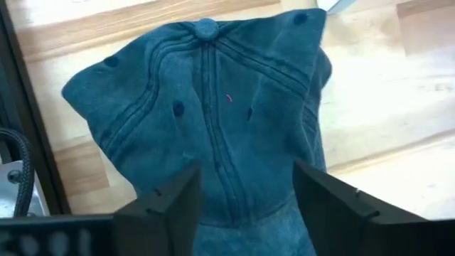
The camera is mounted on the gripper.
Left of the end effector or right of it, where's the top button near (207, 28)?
Should be left.
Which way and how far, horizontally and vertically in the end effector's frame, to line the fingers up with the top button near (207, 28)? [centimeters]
It's 2.6 centimeters left and 6.8 centimeters up in the gripper's frame.
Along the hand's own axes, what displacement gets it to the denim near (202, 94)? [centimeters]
The hand-frame displacement from the fingertips to the denim near (202, 94) is 2.9 centimeters left, 2.3 centimeters up and 6.4 centimeters forward.
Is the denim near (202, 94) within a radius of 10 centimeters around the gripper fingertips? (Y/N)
Y
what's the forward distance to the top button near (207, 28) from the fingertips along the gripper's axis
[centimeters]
About 8.7 centimeters, forward only.
